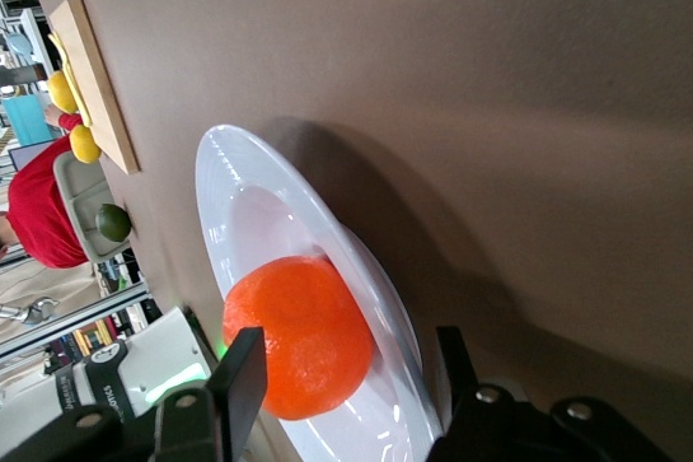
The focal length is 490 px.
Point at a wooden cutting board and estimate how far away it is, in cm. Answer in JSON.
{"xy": [69, 21], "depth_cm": 65.8}
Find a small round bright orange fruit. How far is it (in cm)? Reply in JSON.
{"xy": [295, 297], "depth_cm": 19.5}
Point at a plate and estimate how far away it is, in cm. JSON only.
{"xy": [261, 211], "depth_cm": 26.0}
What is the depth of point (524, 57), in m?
0.120
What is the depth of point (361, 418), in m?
0.252
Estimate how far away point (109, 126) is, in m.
0.680
